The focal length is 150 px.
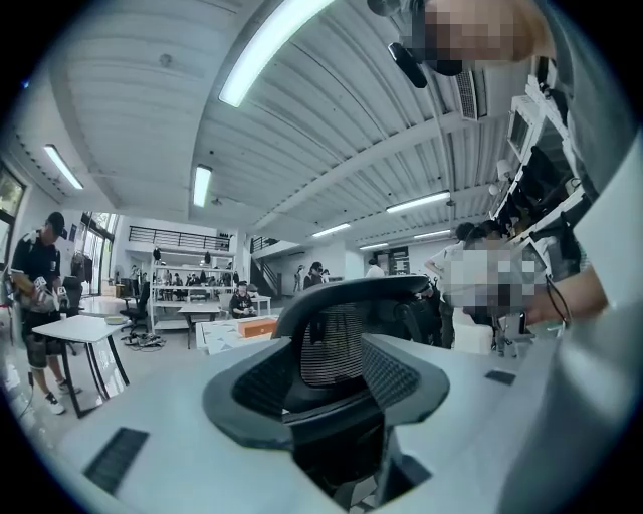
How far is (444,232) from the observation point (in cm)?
403.5

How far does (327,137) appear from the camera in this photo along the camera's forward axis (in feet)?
5.189

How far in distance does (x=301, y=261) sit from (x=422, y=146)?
15.957 feet

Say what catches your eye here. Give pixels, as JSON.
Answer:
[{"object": "mesh backrest", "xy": [337, 336]}]

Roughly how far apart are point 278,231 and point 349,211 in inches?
92.48

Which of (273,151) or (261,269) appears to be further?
(261,269)

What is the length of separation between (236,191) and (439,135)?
324.5 centimetres

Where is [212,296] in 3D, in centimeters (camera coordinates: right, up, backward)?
(-302.6, -107.0, -359.0)

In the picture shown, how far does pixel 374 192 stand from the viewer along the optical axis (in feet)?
9.231

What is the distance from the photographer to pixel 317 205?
3331 mm

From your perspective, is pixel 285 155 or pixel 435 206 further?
pixel 435 206

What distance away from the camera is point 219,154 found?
1.615 m

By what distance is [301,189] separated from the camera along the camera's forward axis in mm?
2652

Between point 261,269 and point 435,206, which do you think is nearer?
point 435,206

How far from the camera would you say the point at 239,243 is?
3877 millimetres

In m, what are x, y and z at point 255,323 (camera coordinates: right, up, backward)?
(-0.475, -0.470, -0.982)

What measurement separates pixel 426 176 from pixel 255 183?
299.4 cm

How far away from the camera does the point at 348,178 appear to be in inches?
93.83
